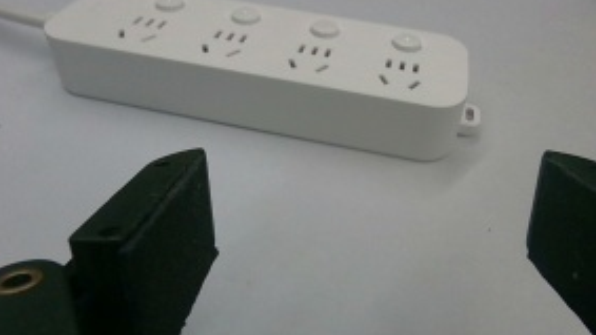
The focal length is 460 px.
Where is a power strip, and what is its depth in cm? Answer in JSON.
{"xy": [321, 79], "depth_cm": 20.1}
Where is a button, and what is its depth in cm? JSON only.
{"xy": [325, 28], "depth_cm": 23.0}
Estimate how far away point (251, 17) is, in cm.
23.3
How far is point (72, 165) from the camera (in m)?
0.20
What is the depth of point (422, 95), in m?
0.20
